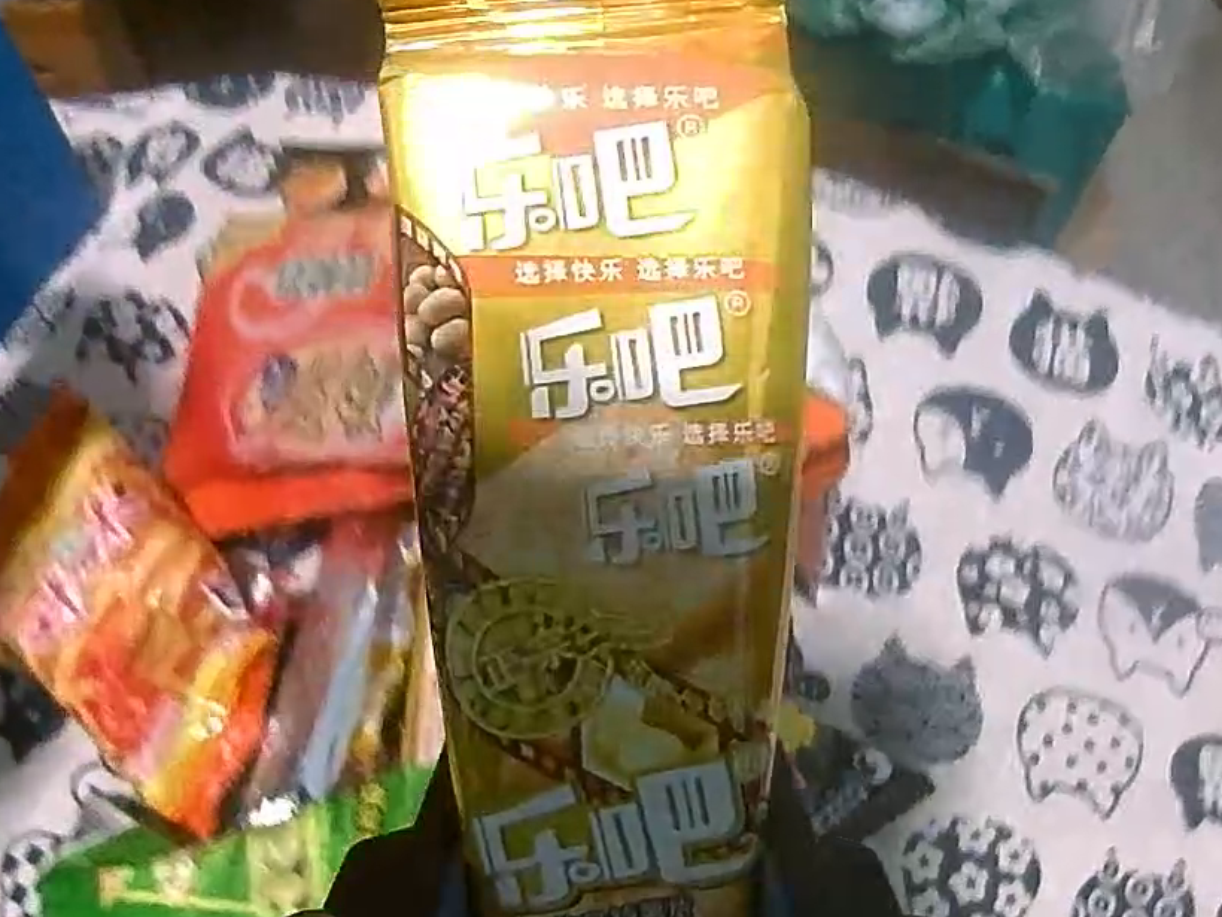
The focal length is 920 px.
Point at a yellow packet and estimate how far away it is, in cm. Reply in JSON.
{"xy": [596, 133], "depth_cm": 7.6}
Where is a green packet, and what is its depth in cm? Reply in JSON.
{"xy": [142, 908], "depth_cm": 15.7}
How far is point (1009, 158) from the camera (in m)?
0.415
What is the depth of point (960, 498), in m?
0.272
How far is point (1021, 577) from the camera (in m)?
0.262
